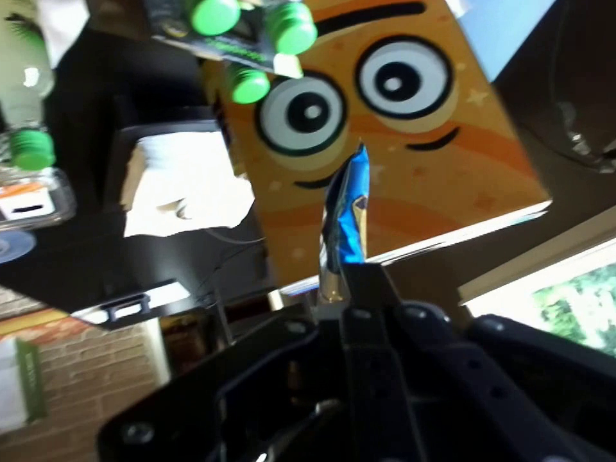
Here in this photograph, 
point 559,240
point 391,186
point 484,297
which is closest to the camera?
point 391,186

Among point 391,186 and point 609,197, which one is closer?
point 391,186

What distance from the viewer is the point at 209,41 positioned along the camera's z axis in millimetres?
281

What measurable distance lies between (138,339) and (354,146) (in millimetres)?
2525

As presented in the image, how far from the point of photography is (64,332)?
2.464 m

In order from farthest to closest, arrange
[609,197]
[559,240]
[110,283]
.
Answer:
[559,240], [609,197], [110,283]

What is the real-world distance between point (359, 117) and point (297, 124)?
0.152ft

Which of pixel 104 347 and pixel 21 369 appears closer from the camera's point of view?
pixel 21 369

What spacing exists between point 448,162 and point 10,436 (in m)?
2.646

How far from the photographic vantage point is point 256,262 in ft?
4.622

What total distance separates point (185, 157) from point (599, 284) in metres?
2.083

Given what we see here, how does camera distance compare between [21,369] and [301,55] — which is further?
[21,369]

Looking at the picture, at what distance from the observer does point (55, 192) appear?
1.881ft

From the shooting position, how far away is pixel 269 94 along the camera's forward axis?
1.203 feet

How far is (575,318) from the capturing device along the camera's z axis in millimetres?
2170

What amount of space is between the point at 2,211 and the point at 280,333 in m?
0.595

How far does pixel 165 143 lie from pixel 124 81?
80 millimetres

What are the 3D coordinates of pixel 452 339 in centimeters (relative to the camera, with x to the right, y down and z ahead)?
(3.3, 2.5, 11.1)

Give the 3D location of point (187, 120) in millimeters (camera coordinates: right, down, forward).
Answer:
(-146, -134, 562)

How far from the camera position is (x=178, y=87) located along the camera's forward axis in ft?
1.844

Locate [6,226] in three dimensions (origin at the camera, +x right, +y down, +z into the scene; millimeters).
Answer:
(-428, -7, 645)

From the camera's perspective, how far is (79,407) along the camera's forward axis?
2351 mm

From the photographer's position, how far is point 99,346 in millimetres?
2506
